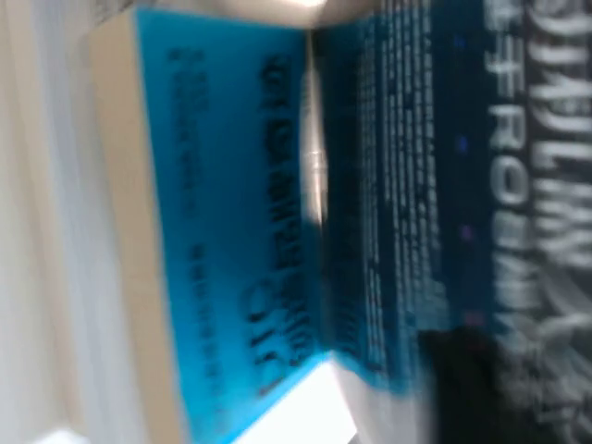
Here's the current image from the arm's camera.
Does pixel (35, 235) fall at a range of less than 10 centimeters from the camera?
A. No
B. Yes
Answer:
A. No
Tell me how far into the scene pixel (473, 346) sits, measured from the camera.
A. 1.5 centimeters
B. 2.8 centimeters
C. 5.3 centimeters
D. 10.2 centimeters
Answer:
D. 10.2 centimeters
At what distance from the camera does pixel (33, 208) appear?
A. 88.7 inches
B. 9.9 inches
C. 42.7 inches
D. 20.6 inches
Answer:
B. 9.9 inches
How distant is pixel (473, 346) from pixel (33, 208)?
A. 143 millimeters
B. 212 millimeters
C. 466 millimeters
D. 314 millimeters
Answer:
B. 212 millimeters
